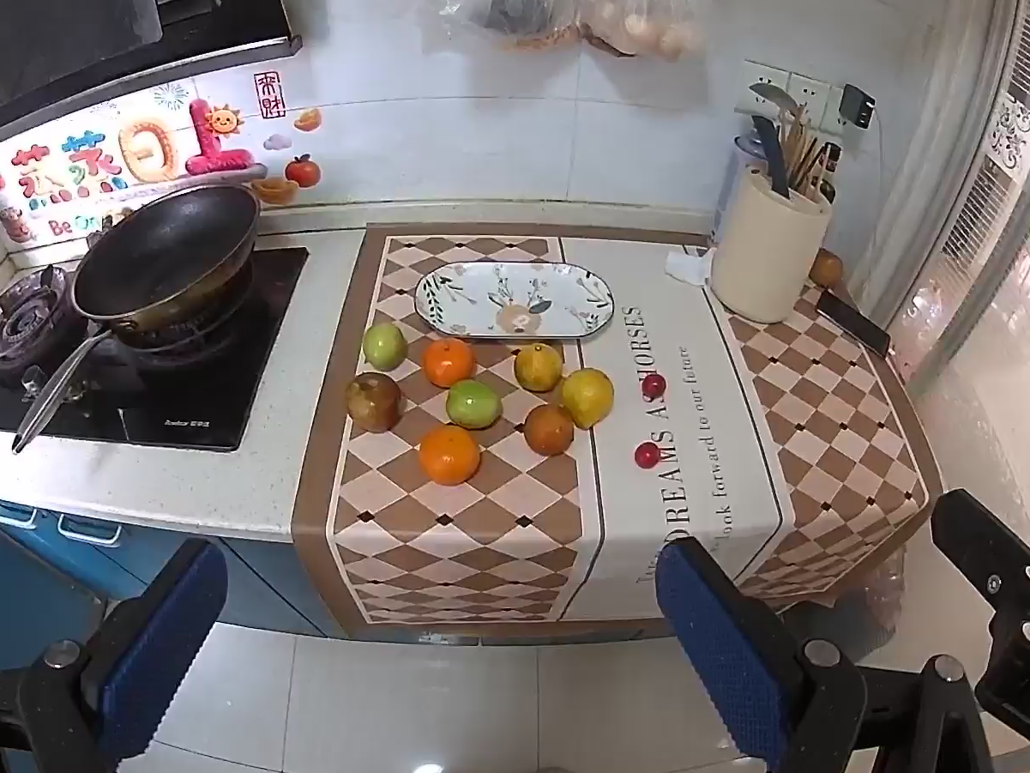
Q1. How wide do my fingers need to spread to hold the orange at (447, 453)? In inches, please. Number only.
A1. 2.4

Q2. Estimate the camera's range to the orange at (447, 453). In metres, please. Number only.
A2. 0.544

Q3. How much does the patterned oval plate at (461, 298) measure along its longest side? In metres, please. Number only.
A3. 0.281

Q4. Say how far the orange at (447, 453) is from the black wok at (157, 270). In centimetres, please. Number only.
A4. 55.8

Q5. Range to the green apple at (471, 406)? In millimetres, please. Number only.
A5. 582

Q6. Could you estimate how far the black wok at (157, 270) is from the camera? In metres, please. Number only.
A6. 0.738

